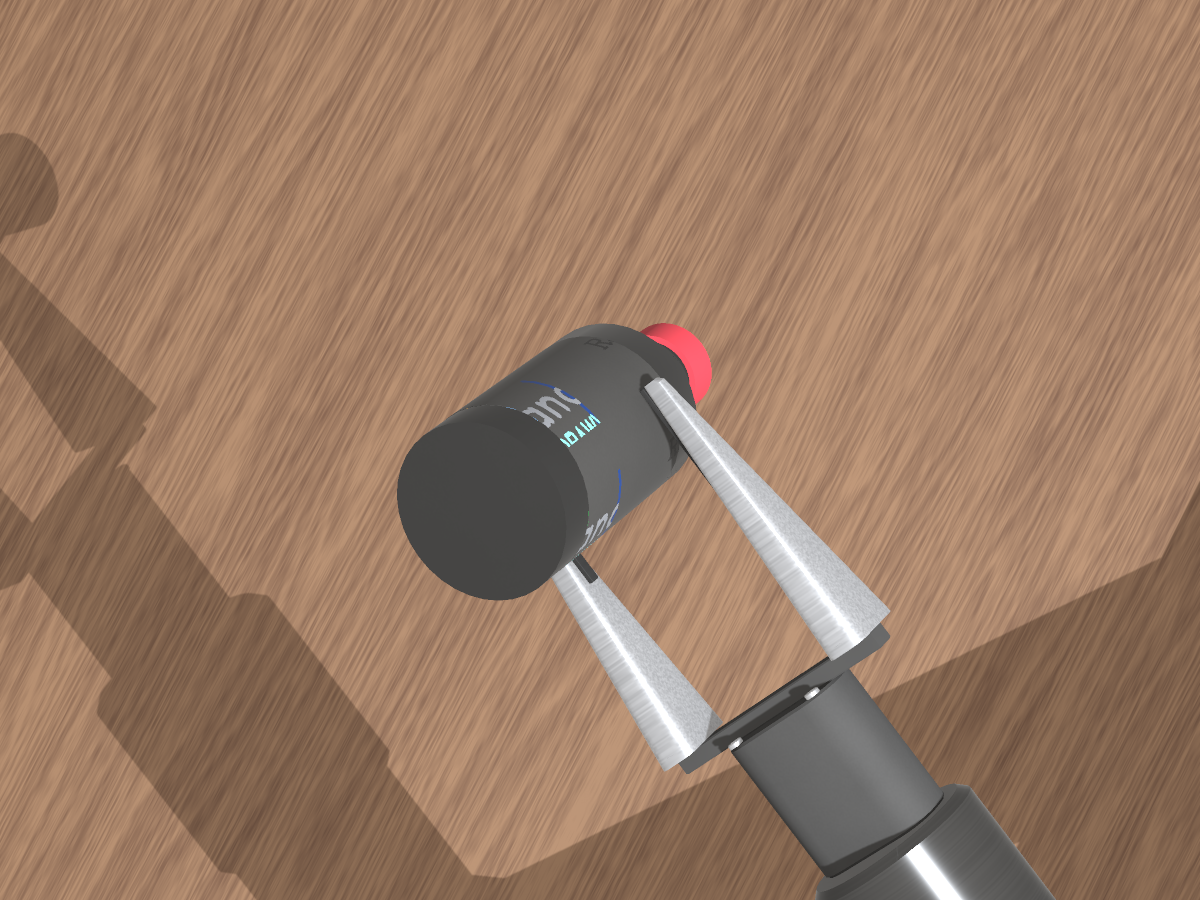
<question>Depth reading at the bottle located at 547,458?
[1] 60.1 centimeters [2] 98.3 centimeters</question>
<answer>2</answer>
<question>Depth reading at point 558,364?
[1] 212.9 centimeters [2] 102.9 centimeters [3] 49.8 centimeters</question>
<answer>2</answer>
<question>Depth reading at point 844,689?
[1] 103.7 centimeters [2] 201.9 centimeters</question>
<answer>1</answer>
